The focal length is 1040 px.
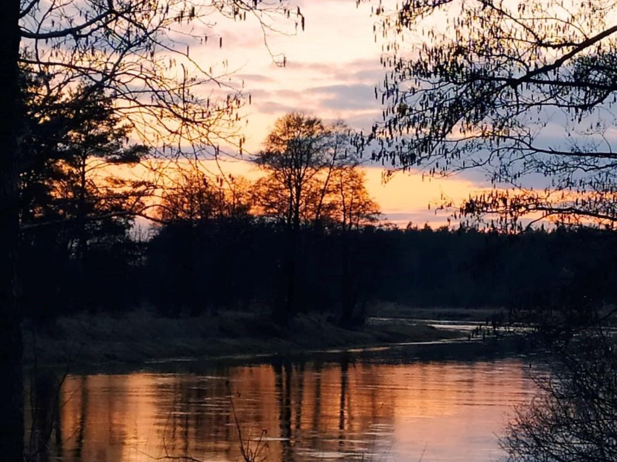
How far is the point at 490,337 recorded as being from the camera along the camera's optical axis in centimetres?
901

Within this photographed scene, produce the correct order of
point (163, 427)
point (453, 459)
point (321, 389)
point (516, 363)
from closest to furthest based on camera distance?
point (453, 459) < point (163, 427) < point (321, 389) < point (516, 363)

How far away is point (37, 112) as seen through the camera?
795 centimetres

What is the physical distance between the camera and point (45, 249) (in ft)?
118

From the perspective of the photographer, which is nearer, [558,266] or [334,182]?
[558,266]

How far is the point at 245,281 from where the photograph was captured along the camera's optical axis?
5857 centimetres

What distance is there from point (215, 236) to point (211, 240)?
1.10 ft

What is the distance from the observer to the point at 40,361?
3720 cm

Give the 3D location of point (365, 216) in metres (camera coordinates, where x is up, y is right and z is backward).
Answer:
(0.83, 3.22, -59.43)

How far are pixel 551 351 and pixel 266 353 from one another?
128ft

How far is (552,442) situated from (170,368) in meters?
26.5

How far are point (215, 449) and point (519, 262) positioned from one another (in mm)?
11829

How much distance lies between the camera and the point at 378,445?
797 inches

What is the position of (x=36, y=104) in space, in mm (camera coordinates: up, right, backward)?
(977, -2101, -8167)

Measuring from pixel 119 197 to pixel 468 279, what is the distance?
319 centimetres

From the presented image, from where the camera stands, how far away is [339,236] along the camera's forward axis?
199ft

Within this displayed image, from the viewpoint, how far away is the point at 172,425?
22.3m

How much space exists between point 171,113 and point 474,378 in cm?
2782

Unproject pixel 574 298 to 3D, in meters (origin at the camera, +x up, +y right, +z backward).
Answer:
(-0.55, 2.18, -8.50)

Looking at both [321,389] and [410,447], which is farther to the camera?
[321,389]

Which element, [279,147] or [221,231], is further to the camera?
[279,147]

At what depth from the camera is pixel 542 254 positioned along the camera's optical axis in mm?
8465

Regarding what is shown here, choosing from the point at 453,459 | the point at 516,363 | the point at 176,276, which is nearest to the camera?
the point at 453,459
